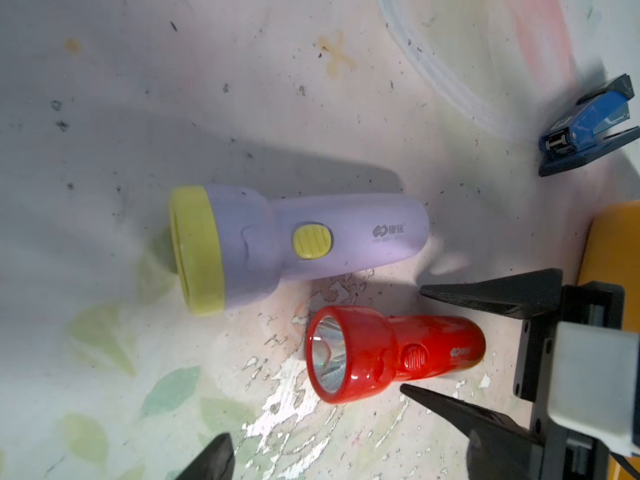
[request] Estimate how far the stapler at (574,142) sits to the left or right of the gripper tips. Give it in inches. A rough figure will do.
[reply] 8in right.
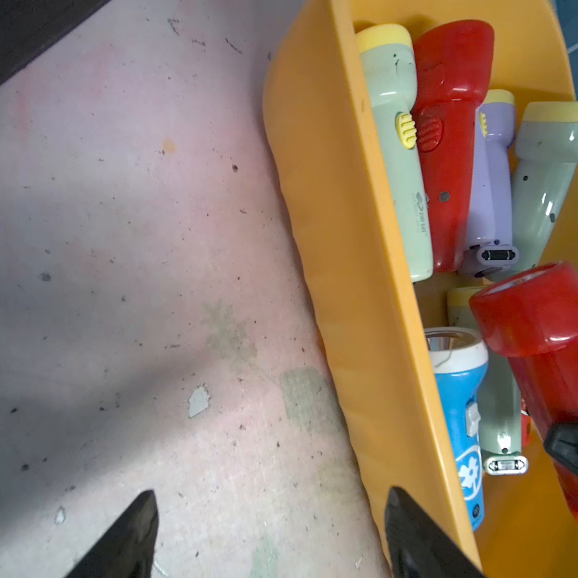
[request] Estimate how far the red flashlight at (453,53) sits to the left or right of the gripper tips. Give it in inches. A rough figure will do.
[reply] 4in right.
